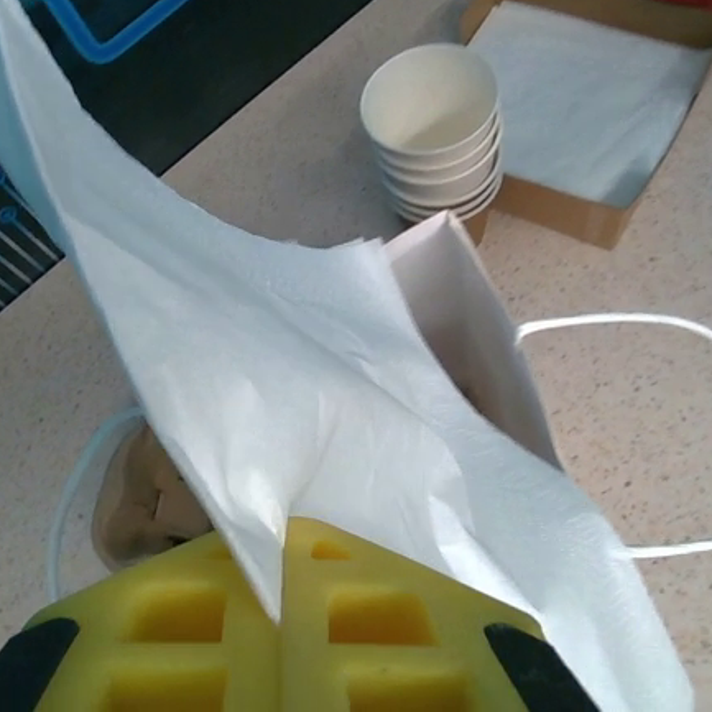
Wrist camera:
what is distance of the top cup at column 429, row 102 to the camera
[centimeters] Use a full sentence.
The estimated depth of the top cup at column 429, row 102 from the camera is 45.1 centimeters.
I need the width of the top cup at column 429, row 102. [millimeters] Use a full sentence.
The real width of the top cup at column 429, row 102 is roughly 85 millimeters.
